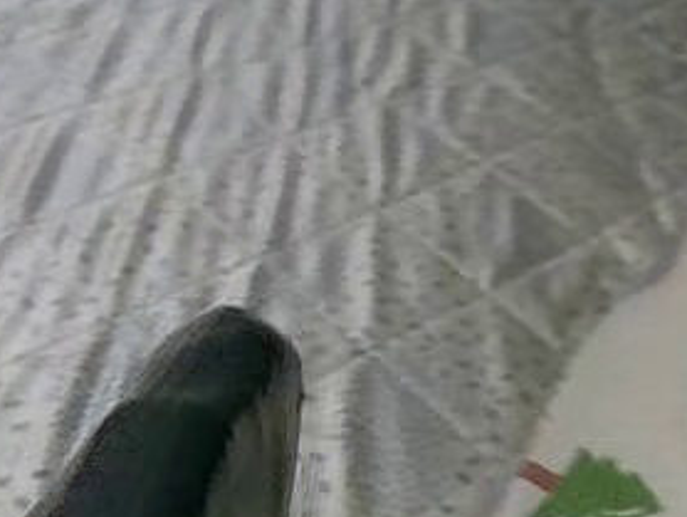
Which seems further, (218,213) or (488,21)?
(488,21)

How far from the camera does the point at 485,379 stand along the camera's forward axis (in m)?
0.568

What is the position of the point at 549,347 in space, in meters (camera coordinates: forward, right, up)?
(0.593, 0.124, -0.054)

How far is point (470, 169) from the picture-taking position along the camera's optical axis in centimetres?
71.7

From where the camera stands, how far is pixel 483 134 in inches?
29.56

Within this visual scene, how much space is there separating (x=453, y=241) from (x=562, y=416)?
26.0 cm

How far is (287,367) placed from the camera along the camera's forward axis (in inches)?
3.90

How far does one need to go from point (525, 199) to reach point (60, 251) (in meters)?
0.306

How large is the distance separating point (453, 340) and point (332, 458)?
11.4 cm

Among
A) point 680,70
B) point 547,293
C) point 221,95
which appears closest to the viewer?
point 547,293

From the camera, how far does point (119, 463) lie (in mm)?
71

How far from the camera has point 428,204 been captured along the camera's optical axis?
684 mm

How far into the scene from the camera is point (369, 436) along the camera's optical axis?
53.1 cm

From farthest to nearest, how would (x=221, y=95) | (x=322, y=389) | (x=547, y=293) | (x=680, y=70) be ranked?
(x=680, y=70), (x=221, y=95), (x=547, y=293), (x=322, y=389)

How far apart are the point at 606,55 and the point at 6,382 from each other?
1.845ft

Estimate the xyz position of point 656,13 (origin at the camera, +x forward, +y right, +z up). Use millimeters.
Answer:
(923, 291, 227)

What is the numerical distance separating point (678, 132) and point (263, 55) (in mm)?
331

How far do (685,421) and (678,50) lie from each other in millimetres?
585

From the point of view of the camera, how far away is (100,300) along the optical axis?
59.1 centimetres

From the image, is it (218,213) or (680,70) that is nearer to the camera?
(218,213)

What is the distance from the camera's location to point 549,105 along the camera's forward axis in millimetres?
791

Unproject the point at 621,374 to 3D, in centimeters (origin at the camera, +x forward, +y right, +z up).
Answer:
(41.6, 11.8, -5.0)
